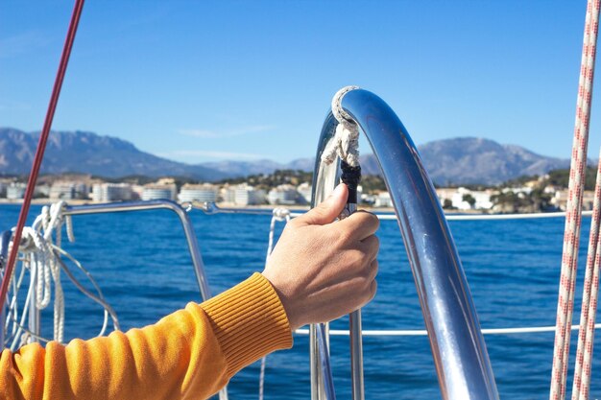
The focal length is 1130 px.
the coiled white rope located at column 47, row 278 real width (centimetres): 18
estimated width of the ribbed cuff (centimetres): 8
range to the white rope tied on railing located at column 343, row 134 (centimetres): 110
